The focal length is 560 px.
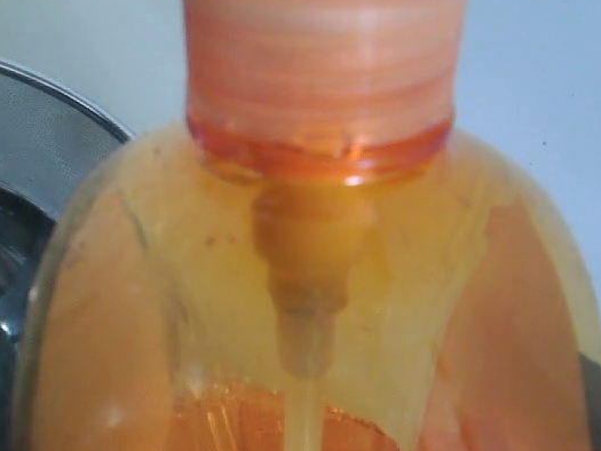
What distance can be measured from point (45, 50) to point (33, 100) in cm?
15.8

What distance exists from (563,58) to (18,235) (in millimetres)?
306

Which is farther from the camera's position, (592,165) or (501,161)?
(501,161)

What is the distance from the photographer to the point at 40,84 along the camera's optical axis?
0.816ft

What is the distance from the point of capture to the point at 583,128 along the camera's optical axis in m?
0.332

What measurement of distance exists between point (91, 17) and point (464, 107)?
0.267 meters

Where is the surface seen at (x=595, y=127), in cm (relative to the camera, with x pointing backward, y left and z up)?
(-32.6, -17.3, 5.7)

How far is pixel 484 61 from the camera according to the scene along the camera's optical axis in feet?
1.212

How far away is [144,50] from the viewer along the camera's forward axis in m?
0.380

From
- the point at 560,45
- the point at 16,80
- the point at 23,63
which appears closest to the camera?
the point at 16,80

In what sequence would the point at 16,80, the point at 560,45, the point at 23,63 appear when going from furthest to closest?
the point at 23,63 → the point at 560,45 → the point at 16,80

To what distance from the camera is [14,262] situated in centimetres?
21.7

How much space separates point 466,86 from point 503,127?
0.128ft

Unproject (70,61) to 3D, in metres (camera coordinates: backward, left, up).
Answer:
(-0.384, 0.157, 0.113)

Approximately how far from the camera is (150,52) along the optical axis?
1.242ft

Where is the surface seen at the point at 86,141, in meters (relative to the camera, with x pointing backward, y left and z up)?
(-0.251, 0.095, 0.038)

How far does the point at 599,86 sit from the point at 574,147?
0.124 ft

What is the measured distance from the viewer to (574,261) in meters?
0.351

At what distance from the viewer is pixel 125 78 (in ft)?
1.266

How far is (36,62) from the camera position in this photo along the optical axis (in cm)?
37.4

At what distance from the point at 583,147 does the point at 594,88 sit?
3.5 cm

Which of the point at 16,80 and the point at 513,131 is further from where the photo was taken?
the point at 513,131

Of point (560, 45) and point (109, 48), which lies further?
point (109, 48)
